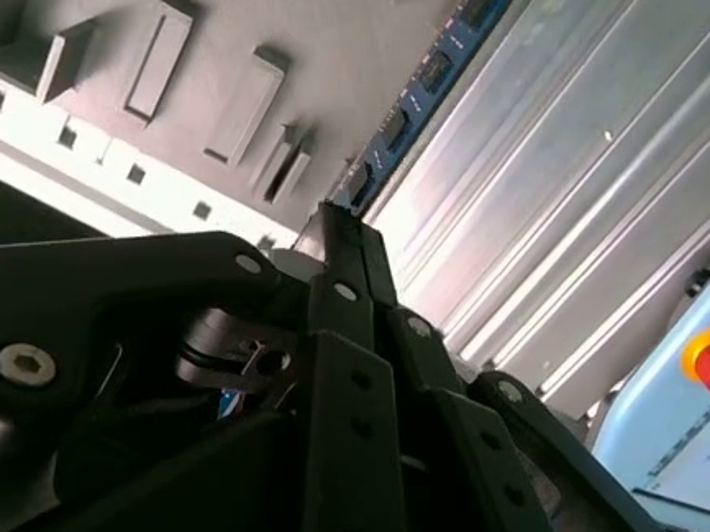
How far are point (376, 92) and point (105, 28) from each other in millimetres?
132

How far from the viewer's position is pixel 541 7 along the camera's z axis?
0.31 meters

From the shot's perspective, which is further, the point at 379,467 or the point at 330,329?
the point at 330,329

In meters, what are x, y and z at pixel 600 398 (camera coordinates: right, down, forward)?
(0.154, 0.084, 0.419)

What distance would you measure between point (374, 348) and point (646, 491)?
36.6 cm

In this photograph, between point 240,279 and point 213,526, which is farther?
point 240,279

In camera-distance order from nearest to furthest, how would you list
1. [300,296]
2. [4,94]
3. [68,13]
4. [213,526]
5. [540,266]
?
1. [213,526]
2. [300,296]
3. [68,13]
4. [4,94]
5. [540,266]

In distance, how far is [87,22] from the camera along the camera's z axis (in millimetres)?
295

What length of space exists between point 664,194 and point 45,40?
0.32m

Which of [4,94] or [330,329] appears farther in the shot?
[4,94]

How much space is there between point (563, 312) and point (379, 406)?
318mm

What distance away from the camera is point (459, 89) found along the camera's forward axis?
1.070 ft

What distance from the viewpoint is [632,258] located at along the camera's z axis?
37.3 cm

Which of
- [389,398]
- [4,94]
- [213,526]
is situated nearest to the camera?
[213,526]

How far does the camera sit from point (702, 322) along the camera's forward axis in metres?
0.34

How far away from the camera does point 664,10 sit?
31.5 centimetres

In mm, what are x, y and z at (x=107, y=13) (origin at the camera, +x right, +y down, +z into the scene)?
(-115, -117, 297)

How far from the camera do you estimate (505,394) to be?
126 millimetres

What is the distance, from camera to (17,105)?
1.059 ft

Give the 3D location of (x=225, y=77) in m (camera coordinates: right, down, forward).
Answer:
(-0.063, -0.090, 0.313)

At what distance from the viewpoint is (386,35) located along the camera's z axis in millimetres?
309

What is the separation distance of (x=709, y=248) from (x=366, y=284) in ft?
1.00

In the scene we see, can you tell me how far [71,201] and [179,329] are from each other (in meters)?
0.27
